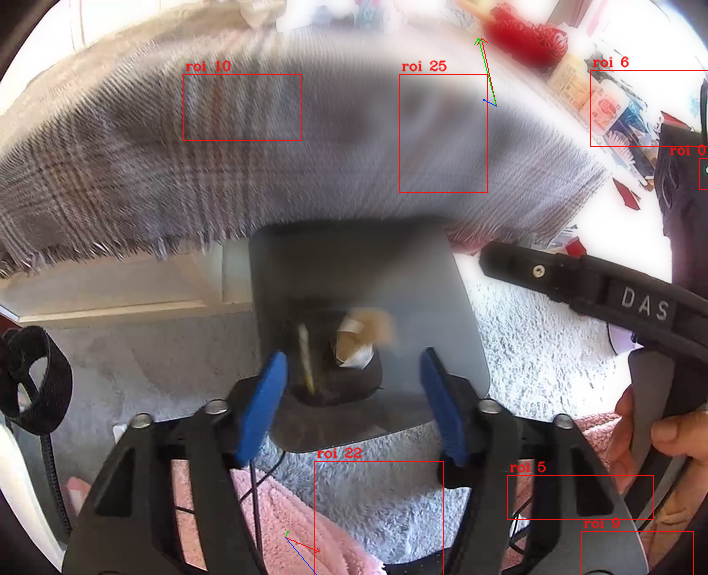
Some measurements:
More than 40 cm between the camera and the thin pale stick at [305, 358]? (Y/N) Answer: N.
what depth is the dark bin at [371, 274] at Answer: 23.0 cm.
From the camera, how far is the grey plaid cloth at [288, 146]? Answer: Close to 13.6 cm.
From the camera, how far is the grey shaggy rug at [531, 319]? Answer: That's 54.9 cm.
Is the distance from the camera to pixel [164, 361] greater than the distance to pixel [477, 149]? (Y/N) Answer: Y.
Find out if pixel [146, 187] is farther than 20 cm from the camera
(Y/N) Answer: N.
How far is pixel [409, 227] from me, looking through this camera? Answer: Maybe 25.8 cm.
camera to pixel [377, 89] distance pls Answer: Its depth is about 11.3 cm.
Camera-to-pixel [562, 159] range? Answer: 17.3 cm, roughly.
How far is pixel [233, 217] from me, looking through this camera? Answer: Roughly 18.4 cm from the viewpoint.
